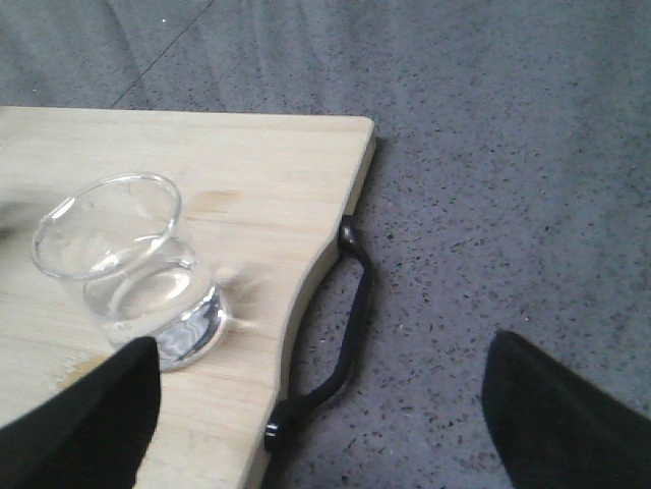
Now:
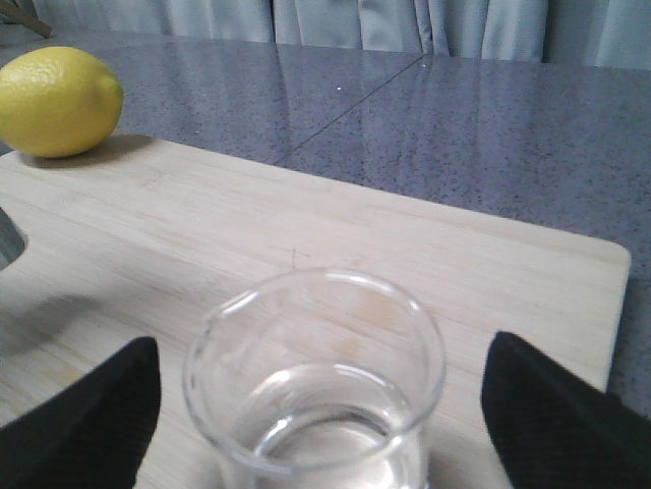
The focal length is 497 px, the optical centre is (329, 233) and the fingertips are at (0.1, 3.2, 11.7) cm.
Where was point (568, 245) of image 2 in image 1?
[331, 125]
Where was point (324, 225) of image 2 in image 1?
[155, 151]
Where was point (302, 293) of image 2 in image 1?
[108, 198]
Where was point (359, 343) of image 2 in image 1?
[187, 226]
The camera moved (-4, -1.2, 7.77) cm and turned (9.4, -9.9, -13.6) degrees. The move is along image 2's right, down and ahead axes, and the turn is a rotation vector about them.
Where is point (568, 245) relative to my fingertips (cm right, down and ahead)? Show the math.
Same point in image 1: (331, 125)
Lens distortion: small
With the camera's turn undone = (331, 125) rotated by (-9.4, 9.9, 13.6) degrees = (432, 220)
Shift in x = 432 - 568 = -136 px
Pixels from centre = 432 - 329 = 103 px
Depth = (focal length * move right - pixels from centre * move ahead) / shift = (497 * (-4) - 103 * 7.77) / (-136) = (-1988 - 800.31) / (-136) = -2788.31 / (-136) = 20.5 cm
Right of the camera = (x - centre x) * depth / focal length = (568 - 329) * 20.5 / 497 = 9.9 cm
Down from the camera = (y - centre y) * depth / focal length = (245 - 233) * 20.5 / 497 = 0.5 cm
From the fingertips = (right, down, depth) - fingertips = (9.9, 0.5, 20.5) - (0.1, 3.2, 11.7) = (9.8, -2.7, 8.8) cm
Would the fingertips close on that exact spot? no
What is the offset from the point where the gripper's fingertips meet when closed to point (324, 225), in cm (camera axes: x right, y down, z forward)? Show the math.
Same point in image 1: (155, 151)
Lens distortion: small
With the camera's turn undone = (155, 151) rotated by (-9.4, 9.9, 13.6) degrees = (261, 208)
Shift in x = 261 - 324 = -63 px
Pixels from centre = 261 - 329 = -68 px
Depth = (focal length * move right - pixels from centre * move ahead) / shift = (497 * (-4) - (-68) * 7.77) / (-63) = (-1988 - (-528.36)) / (-63) = -1459.64 / (-63) = 23.2 cm
Right of the camera = (x - centre x) * depth / focal length = (324 - 329) * 23.2 / 497 = -0.2 cm
Down from the camera = (y - centre y) * depth / focal length = (225 - 233) * 23.2 / 497 = -0.4 cm
From the fingertips = (right, down, depth) - fingertips = (-0.2, -0.4, 23.2) - (0.1, 3.2, 11.7) = (-0.3, -3.6, 11.5) cm
Would the fingertips close on that exact spot? no
